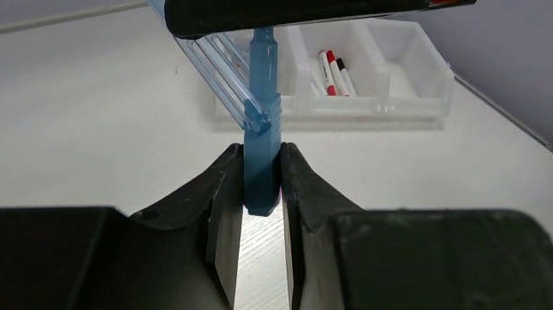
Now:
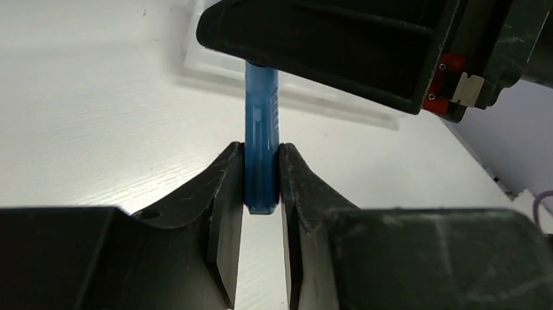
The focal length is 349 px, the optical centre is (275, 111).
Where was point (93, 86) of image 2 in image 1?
[140, 148]
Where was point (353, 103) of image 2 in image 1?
[388, 112]
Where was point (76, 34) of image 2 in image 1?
[121, 104]
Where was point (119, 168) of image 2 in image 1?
hidden
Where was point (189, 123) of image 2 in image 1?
hidden
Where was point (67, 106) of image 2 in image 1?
[121, 171]
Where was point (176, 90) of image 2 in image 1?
[212, 137]
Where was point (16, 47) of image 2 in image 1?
[75, 128]
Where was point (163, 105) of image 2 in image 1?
[203, 153]
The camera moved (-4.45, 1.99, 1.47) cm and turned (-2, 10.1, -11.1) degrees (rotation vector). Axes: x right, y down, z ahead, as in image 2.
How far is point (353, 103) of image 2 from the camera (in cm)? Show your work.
In image 1: (388, 112)
Lens distortion: small
Without the rotation = (388, 112) rotated by (2, -10.1, 11.1) degrees = (322, 115)
Shift in x = 322 - 353 = -31 px
Pixels from centre = 322 - 275 = 47 px
Depth = (focal length * move right - pixels from centre * move ahead) / shift = (349 * (-4.45) - 47 * 1.47) / (-31) = (-1553.05 - 69.09) / (-31) = -1622.14 / (-31) = 52.3 cm
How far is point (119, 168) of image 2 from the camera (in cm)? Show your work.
In image 1: hidden, so can't triangulate
Depth ~ 34.0 cm
